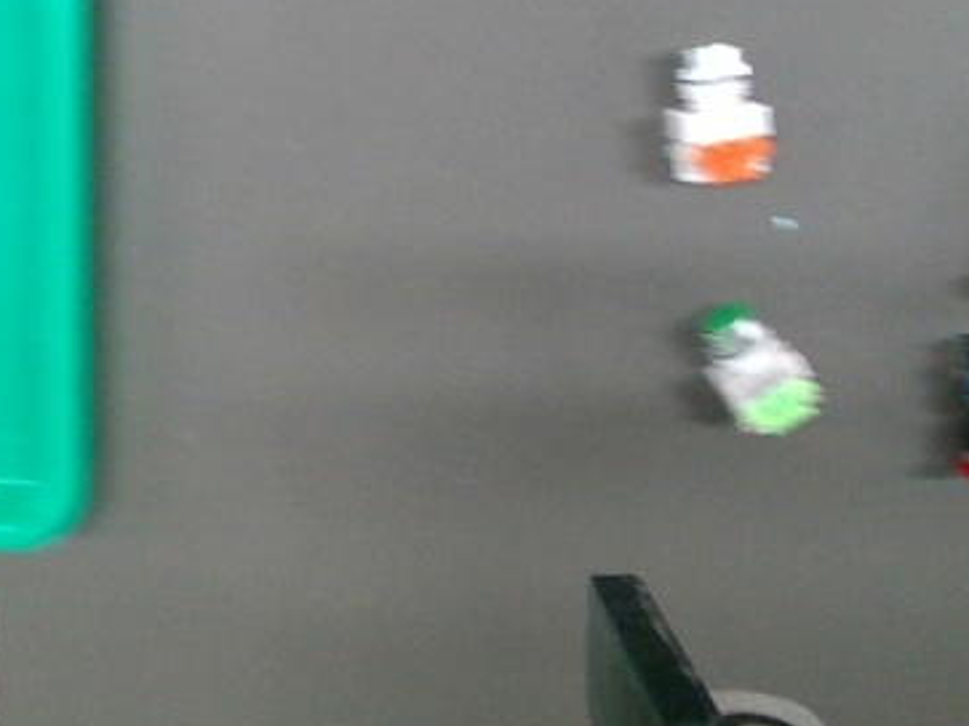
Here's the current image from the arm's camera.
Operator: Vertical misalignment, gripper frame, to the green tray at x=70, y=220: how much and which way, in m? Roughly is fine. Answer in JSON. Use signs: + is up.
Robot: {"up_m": 0.05}
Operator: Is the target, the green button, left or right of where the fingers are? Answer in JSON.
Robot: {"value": "right"}
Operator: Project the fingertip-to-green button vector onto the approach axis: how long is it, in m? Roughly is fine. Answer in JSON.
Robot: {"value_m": 0.34}
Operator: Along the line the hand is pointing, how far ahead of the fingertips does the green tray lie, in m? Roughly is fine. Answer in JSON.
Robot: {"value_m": 0.32}
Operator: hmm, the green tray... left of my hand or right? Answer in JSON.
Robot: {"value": "left"}
